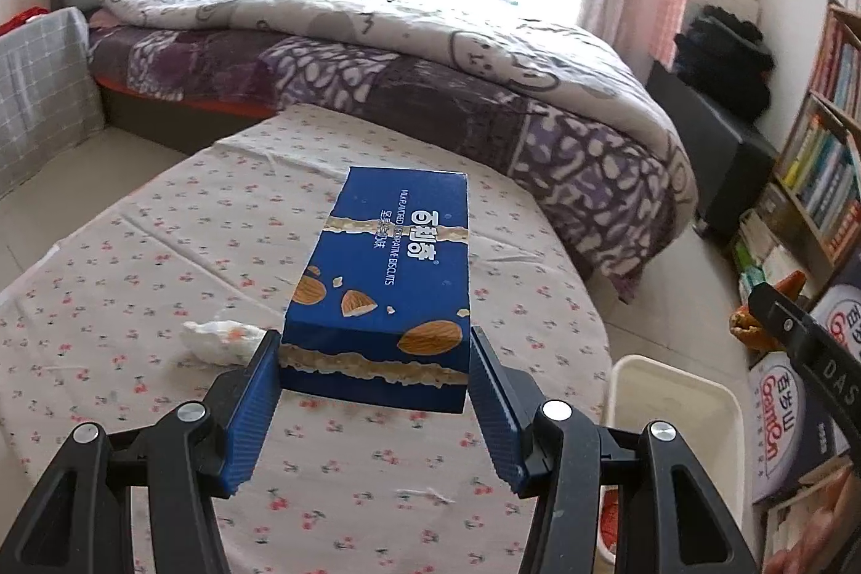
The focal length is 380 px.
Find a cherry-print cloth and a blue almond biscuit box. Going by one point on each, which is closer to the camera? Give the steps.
Cherry-print cloth: pixel (373, 521), depth ≈ 21.8 cm
Blue almond biscuit box: pixel (376, 327), depth ≈ 10.6 cm
Compare the depths: 10.6 < 21.8
Answer: blue almond biscuit box
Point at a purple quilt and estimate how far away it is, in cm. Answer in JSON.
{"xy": [598, 185], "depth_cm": 50.5}
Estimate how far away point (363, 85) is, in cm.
62.4
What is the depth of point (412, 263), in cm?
12.6
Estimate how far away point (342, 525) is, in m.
0.214
